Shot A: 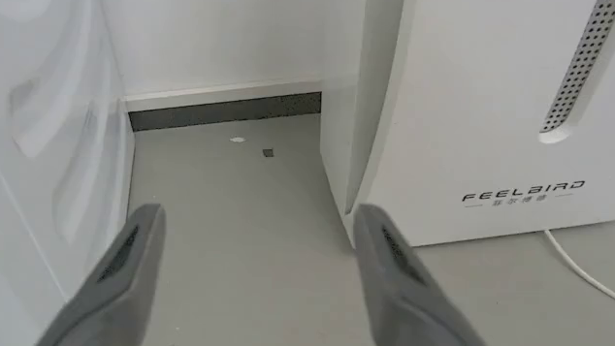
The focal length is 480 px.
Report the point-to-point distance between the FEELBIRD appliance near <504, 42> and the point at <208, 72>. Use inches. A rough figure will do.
19
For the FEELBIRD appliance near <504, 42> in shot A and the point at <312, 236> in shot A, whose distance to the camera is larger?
point at <312, 236> in shot A
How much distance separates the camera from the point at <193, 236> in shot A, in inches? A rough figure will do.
25
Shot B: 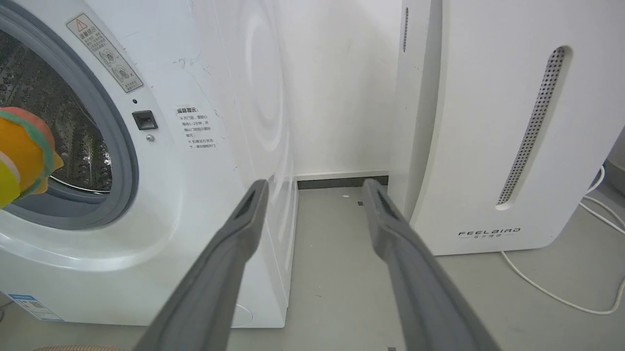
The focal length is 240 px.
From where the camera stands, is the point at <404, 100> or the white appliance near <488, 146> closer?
white appliance near <488, 146>
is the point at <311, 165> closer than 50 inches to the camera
Yep.
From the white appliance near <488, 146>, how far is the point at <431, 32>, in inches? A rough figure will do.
9
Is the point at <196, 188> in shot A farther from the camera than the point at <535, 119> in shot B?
Yep.
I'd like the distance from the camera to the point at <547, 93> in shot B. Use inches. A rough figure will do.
15
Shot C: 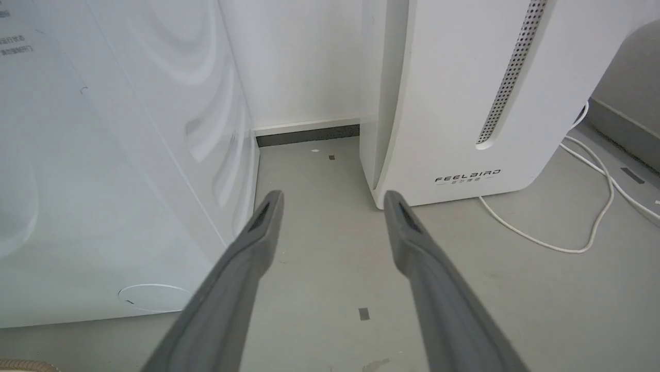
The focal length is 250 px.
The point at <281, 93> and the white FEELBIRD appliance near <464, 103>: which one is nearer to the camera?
white FEELBIRD appliance near <464, 103>
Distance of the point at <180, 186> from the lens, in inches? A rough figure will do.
11
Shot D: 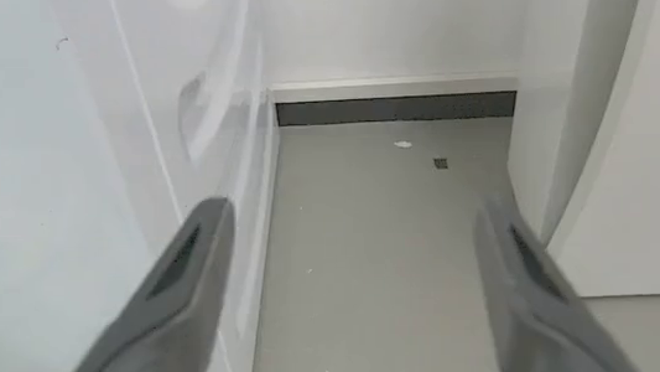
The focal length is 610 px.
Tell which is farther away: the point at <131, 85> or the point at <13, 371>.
point at <13, 371>
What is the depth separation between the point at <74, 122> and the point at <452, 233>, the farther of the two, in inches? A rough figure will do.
18
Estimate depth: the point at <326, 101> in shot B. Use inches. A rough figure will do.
30
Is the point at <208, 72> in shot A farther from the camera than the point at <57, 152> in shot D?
Yep.
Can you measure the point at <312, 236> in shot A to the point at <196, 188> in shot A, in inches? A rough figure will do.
8
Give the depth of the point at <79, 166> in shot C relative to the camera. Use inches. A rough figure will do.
8
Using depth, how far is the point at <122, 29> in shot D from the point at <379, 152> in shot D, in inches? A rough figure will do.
22
